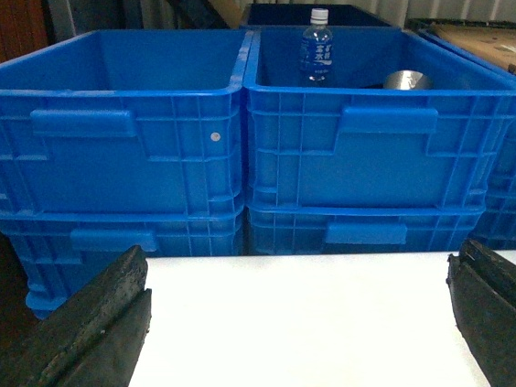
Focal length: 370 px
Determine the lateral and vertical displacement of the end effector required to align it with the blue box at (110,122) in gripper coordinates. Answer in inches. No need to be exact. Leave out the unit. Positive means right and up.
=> [-7, -3]
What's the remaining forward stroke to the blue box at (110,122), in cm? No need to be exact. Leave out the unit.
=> 27
